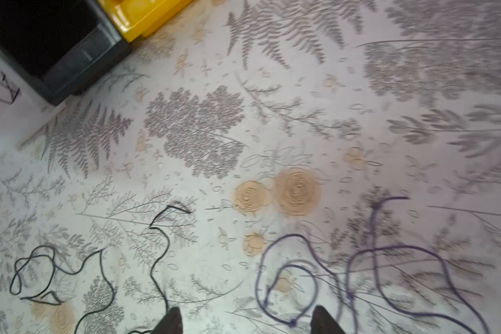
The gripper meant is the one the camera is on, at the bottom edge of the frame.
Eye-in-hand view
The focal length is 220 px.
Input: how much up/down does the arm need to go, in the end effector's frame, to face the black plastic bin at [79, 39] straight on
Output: 119 mm up
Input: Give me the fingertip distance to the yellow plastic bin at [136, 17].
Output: roughly 285 mm
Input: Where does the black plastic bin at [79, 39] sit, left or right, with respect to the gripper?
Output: left
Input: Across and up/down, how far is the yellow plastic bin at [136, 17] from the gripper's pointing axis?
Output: 111 mm left; 137 mm up
